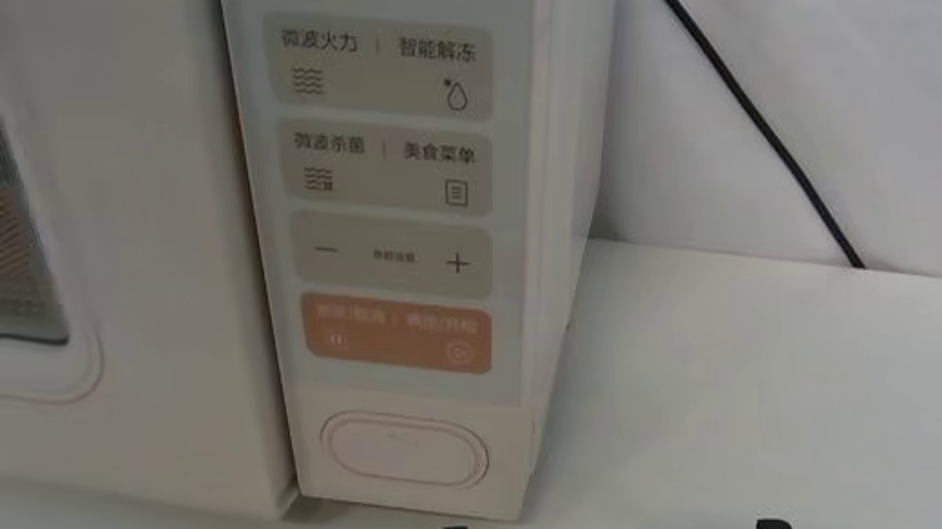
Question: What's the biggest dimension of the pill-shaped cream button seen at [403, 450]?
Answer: I make the pill-shaped cream button seen at [403, 450] about 5.6 centimeters.

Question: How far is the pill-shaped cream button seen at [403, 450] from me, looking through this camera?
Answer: Depth: 24.1 centimeters.

